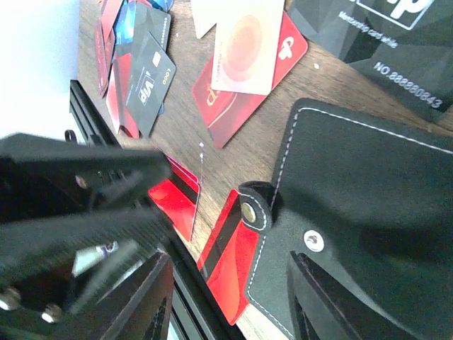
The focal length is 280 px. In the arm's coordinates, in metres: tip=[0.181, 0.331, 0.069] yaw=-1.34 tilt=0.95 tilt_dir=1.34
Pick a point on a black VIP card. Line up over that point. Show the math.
Black VIP card: pixel (153, 71)
Spot straight below the gripper: (295, 247)
Offset right in the picture: about -0.168 m
Offset up in the picture: about 0.112 m
Picture right, in the arm's axes = (cos(yaw), sin(yaw)) = (cos(-1.34), sin(-1.34)) = (0.229, -0.973)
Picture up, in the arm's axes = (-sin(yaw), cos(yaw)) = (0.973, 0.229)
Move = offset right * picture right + offset up * picture up = -0.168 * (0.229, -0.973) + 0.112 * (0.973, 0.229) = (0.071, 0.189) m
Target = tip + move = (0.181, 0.331) + (0.071, 0.189) = (0.252, 0.520) m
Distance to move = sqrt(0.071^2 + 0.189^2) = 0.202 m
Lined up already (within 0.02 m)? 0.202 >= 0.02, so no
